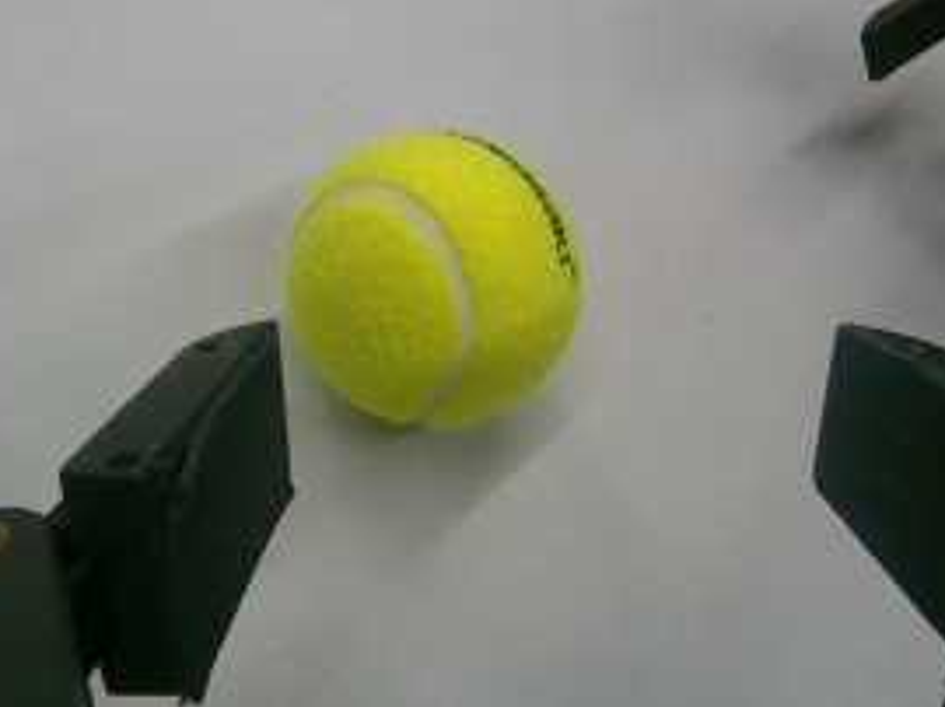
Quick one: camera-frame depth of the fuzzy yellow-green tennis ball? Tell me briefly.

It's 14.4 centimeters away.

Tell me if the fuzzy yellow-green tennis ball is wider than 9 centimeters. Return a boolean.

False

